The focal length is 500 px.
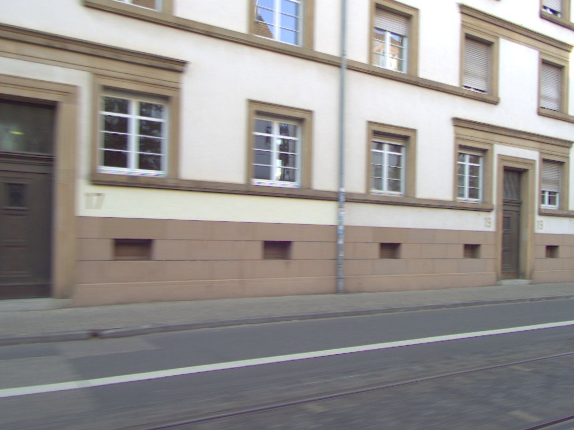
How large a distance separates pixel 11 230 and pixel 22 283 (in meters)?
0.94

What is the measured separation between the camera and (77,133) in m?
9.16

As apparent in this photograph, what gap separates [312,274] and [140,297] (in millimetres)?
4151

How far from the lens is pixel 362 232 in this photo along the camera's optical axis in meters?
12.9

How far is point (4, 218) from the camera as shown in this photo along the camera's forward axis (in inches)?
347

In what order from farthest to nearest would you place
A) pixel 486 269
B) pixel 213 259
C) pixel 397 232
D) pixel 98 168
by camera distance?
1. pixel 486 269
2. pixel 397 232
3. pixel 213 259
4. pixel 98 168

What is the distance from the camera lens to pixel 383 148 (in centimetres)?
1363

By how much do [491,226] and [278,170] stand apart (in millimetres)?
6943

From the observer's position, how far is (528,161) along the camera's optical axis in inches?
660

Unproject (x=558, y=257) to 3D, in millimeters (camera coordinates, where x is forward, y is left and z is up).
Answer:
(17697, -9480, -1455)

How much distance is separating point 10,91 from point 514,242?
15.2m

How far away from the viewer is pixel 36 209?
910 centimetres

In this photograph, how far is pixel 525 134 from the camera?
54.5 feet

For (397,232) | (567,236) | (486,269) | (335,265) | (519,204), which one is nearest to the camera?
(335,265)

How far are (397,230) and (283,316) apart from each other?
5473mm

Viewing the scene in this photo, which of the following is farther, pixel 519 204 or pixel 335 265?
pixel 519 204

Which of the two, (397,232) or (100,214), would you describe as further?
(397,232)

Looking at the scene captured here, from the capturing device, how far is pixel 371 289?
501 inches

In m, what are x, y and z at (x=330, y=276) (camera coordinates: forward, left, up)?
(12.27, -1.08, -1.47)

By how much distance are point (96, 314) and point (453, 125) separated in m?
11.2

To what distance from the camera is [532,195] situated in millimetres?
16890

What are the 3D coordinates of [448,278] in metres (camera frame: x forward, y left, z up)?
(14.60, -4.69, -1.78)

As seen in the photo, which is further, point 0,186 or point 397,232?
point 397,232
